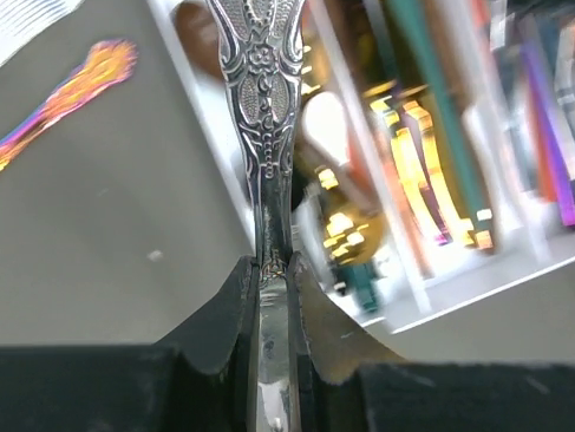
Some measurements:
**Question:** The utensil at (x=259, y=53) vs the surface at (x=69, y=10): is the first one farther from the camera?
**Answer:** No

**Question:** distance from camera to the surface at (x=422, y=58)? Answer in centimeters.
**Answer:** Approximately 27.9 cm

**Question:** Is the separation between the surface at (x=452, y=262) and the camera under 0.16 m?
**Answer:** No

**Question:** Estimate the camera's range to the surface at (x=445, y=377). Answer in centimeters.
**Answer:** Approximately 3.3 cm

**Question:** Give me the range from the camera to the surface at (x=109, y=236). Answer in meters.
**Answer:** Approximately 0.291 m

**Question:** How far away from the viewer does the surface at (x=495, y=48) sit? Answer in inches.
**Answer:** Approximately 11.2 in

